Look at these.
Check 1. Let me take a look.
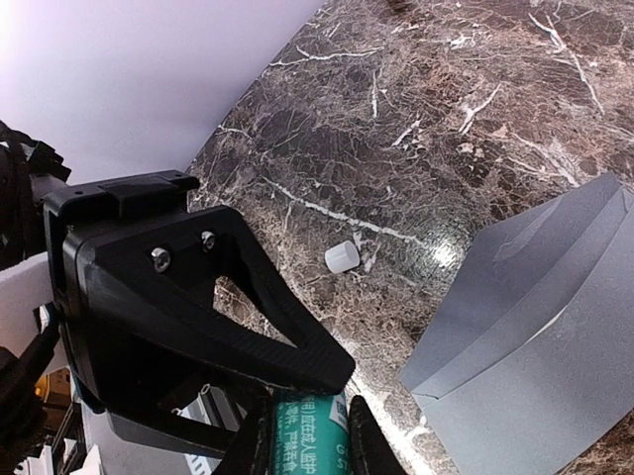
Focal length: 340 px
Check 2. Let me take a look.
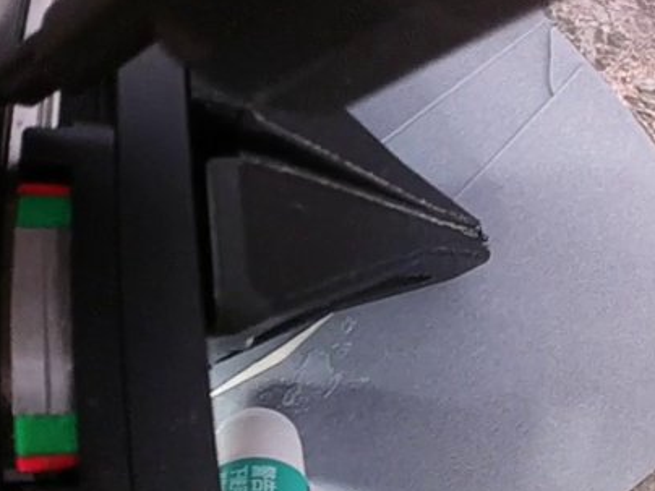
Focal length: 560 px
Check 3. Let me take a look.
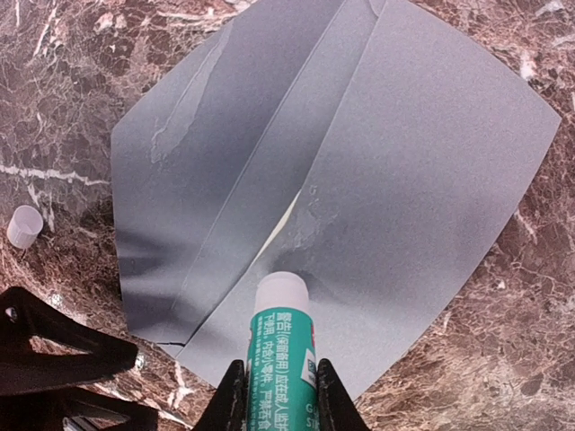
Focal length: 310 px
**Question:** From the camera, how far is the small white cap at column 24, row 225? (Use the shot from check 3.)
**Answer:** 0.162 m or so.

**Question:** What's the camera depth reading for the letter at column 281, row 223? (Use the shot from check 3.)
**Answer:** I'd estimate 0.133 m.

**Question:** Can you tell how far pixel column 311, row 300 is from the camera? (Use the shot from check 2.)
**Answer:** Pixel column 311, row 300 sits about 0.069 m away.

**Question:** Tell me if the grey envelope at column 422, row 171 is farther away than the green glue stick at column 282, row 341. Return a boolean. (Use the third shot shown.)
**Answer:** True

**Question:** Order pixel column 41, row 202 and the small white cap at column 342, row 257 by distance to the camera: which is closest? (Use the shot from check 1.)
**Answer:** Looks like pixel column 41, row 202.

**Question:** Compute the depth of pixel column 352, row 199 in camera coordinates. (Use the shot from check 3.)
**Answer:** Somewhere near 0.124 m.

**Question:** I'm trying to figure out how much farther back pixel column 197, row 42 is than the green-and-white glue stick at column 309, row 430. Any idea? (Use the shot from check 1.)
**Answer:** Pixel column 197, row 42 sits 0.484 m further back.

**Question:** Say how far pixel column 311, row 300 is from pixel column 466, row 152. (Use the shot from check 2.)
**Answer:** My estimate is 0.079 m.

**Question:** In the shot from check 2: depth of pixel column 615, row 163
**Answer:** Around 0.128 m.

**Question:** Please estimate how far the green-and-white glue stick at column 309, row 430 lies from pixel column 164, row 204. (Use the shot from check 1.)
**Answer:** roughly 0.093 m

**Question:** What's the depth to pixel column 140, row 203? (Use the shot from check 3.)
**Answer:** Roughly 0.151 m.

